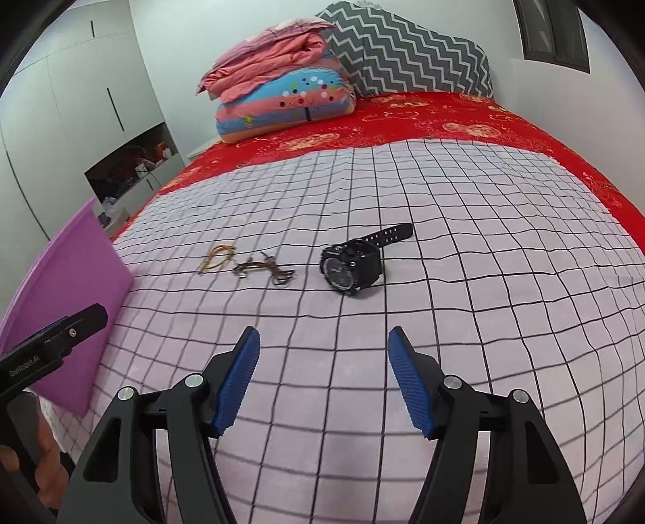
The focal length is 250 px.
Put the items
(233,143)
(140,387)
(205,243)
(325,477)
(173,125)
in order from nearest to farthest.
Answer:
(325,477) → (140,387) → (205,243) → (233,143) → (173,125)

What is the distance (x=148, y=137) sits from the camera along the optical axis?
5.694 feet

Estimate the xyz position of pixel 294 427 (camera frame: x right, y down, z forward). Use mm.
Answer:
(-25, 127, 178)

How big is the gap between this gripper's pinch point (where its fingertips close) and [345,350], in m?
0.099

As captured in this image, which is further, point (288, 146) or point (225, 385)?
point (288, 146)

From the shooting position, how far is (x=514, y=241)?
25.6 centimetres

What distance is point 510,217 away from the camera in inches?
11.45

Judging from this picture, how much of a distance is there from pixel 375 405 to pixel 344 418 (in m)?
0.027

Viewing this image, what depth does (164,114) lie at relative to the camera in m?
1.629

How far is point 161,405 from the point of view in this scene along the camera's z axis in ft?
0.206

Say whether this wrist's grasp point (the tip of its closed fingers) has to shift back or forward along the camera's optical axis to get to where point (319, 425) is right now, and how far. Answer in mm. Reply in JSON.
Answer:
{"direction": "forward", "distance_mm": 47}

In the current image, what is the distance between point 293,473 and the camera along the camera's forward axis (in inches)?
5.88

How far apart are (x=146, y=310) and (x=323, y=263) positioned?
0.297 m

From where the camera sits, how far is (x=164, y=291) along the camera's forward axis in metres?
0.343

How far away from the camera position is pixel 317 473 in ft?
0.482

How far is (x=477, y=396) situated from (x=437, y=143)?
65.0 centimetres

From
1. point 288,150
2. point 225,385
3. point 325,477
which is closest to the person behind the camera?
point 225,385

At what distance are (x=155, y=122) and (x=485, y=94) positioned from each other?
106.46 inches

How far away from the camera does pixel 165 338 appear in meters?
0.277

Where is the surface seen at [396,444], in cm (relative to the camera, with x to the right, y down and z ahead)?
(5.5, 13.0, 15.2)

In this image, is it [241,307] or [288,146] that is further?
[288,146]

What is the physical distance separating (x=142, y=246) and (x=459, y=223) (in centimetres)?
65.9

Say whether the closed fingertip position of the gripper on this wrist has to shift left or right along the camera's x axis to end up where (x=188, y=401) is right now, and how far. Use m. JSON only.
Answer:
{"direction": "left", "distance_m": 0.045}

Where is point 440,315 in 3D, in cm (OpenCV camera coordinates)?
(11.2, 3.9, 22.0)

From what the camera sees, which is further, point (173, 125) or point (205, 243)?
point (173, 125)

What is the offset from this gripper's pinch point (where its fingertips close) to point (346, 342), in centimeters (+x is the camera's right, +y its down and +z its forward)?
(1.9, 2.7, 9.7)

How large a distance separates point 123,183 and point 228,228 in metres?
2.049
